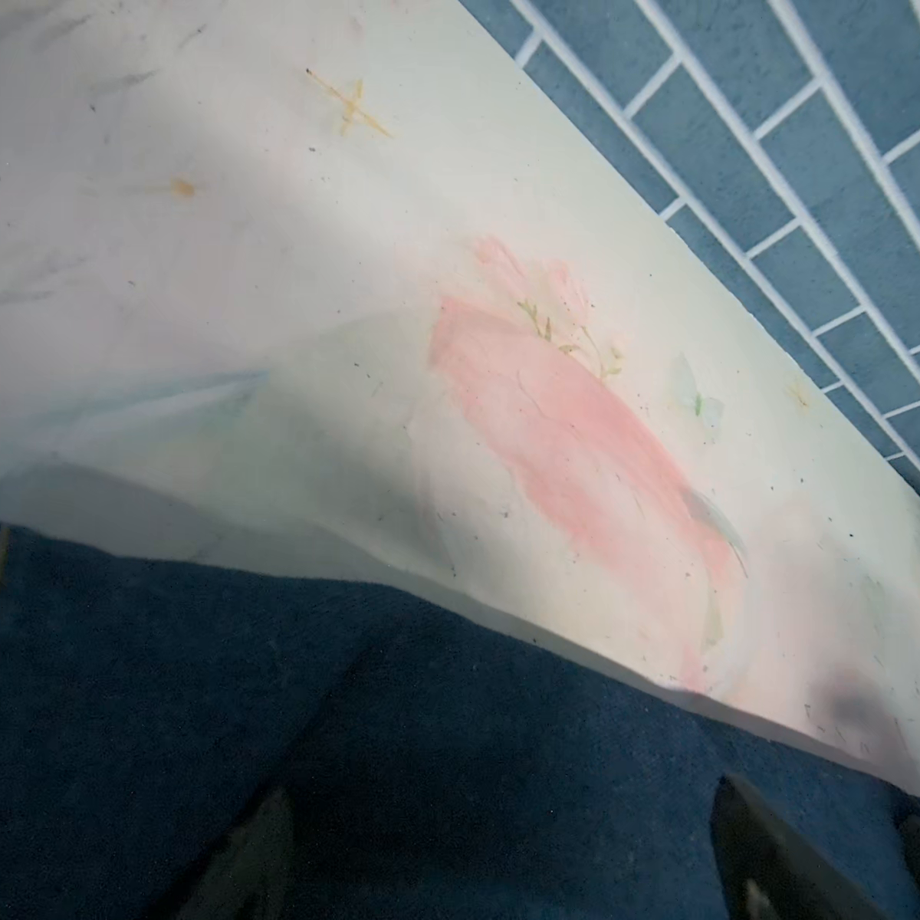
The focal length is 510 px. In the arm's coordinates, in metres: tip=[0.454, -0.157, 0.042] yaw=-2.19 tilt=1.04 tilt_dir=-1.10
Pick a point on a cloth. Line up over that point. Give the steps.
Cloth: pixel (493, 783)
Going straight down, the gripper lands at: (421, 789)
Offset right in the picture ≈ 0.020 m
Offset up in the picture ≈ 0.000 m
Picture right, in the arm's axes = (cos(yaw), sin(yaw)) = (cos(-2.19), sin(-2.19)) = (-0.580, -0.814)
Picture up, in the arm's axes = (-sin(yaw), cos(yaw)) = (0.814, -0.580)
Move = offset right · picture right + offset up · picture up = 0.020 · (-0.580, -0.814) + 0.000 · (0.814, -0.580) = (-0.012, -0.016) m
Target = tip + move = (0.454, -0.157) + (-0.012, -0.016) = (0.442, -0.173) m
Distance to move = √((-0.012)² + (-0.016)²) = 0.02000 m
Already lined up (within 0.02 m)? 0.02000 ≥ 0.02, so no
